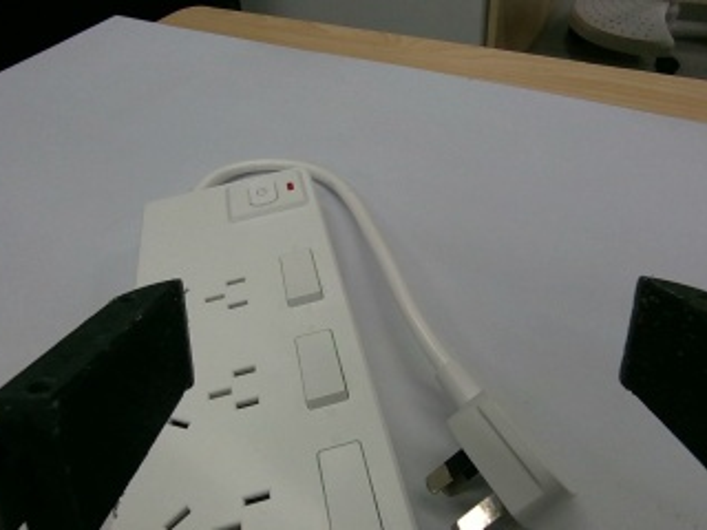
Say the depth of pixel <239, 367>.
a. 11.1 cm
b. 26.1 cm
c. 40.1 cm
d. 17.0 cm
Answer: d. 17.0 cm
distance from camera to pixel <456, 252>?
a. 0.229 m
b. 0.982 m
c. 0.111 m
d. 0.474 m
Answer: a. 0.229 m
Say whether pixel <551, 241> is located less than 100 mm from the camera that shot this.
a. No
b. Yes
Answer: a. No
